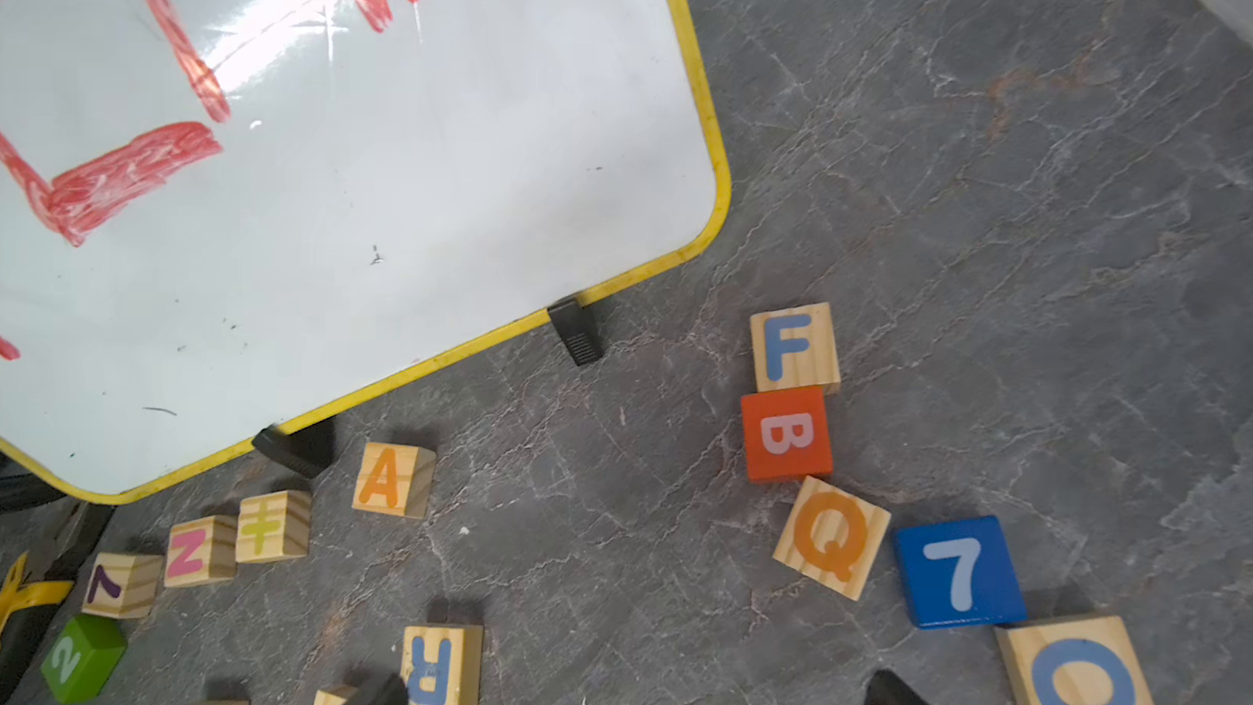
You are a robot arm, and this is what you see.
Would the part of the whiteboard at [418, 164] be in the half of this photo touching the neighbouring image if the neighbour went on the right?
no
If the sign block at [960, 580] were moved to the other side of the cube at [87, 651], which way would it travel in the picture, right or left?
left
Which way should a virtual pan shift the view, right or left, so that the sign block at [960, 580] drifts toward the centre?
right
